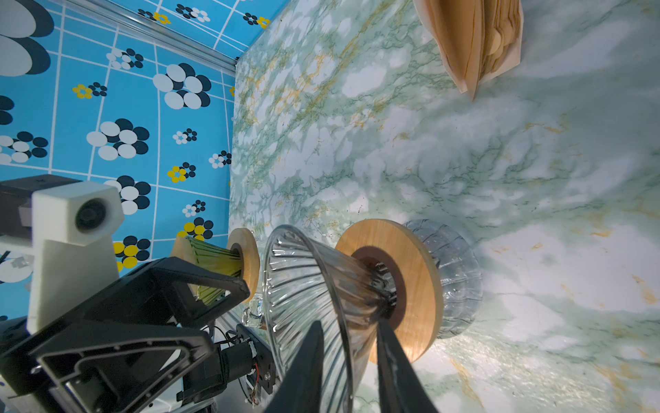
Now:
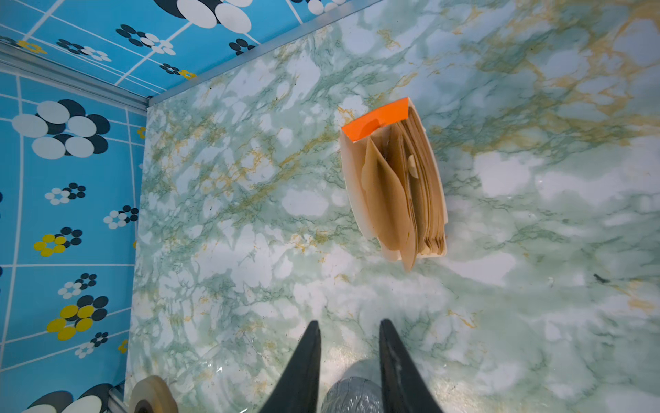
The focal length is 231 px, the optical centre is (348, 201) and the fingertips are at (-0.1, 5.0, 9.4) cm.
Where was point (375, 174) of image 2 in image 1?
out of view
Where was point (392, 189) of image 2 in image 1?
out of view
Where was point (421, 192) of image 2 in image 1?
out of view
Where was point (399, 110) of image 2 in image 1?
out of view
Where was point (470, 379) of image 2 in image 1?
[556, 194]
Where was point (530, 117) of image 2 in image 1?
out of view
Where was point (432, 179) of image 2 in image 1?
out of view
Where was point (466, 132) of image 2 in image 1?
out of view
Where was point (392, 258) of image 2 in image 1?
[456, 93]
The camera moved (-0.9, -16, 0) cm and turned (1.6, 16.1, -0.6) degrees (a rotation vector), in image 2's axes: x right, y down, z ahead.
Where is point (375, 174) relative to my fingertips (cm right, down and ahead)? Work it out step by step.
Same point in image 1: out of view, so can't triangulate
Depth by eye ≈ 18.2 cm
Right of the camera ≈ 2.1 cm
Down from the camera ≈ -1.9 cm
From the fingertips = (right, down, depth) - fingertips = (2.1, -1.9, 18.2) - (-0.1, 5.0, 9.4) = (2.2, -6.9, 8.8) cm
Between the fingers? no
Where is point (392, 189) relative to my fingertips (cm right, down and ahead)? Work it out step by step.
Same point in image 1: out of view, so can't triangulate
Depth by eye ≈ 18.4 cm
Right of the camera = (x - centre x) × depth / focal length = (392 - 348) × 18.4 / 231 = 3.5 cm
Down from the camera = (y - centre y) × depth / focal length = (189 - 201) × 18.4 / 231 = -1.0 cm
From the fingertips = (right, down, depth) - fingertips = (3.5, -1.0, 18.4) - (-0.1, 5.0, 9.4) = (3.6, -6.0, 9.0) cm
Between the fingers? no
